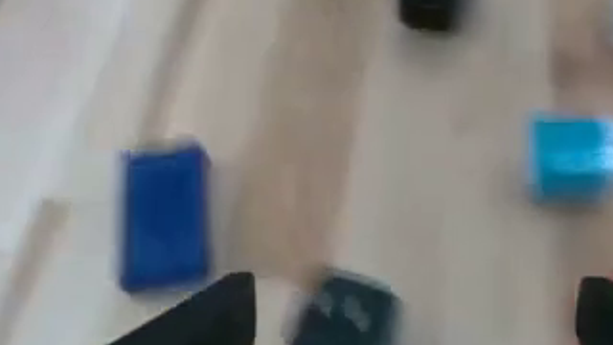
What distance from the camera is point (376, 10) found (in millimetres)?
321

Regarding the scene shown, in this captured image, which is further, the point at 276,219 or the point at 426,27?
the point at 426,27

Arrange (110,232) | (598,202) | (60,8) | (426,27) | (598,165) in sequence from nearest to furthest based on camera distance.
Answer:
(598,165) < (598,202) < (110,232) < (426,27) < (60,8)

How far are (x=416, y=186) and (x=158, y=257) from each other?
0.357 feet

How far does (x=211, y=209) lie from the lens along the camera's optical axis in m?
0.272

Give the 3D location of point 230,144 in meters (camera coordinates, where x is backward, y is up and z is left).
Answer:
(-0.289, 0.012, 0.034)

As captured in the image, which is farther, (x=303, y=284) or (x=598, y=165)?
(x=303, y=284)

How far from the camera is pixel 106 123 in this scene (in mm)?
306

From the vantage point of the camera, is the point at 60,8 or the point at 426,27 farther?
the point at 60,8

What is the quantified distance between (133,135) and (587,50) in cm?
21.8

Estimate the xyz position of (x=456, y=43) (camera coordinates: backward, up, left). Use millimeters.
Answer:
(-301, 63, -74)

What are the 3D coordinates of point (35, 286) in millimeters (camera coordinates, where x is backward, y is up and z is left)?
(-265, -47, 111)

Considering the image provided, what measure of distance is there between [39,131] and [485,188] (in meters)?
0.211

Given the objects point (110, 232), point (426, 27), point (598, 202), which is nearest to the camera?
point (598, 202)

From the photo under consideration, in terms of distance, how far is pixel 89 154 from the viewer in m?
0.298

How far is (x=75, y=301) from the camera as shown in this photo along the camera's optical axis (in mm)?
259

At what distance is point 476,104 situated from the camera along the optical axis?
281 mm

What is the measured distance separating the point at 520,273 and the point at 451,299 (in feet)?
0.097

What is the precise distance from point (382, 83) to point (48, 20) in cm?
18.6

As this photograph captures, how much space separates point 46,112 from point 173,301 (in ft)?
0.411

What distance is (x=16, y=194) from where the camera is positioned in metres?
0.292

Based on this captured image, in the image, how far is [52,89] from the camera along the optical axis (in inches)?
12.71

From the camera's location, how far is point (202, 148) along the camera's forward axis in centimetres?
27.2
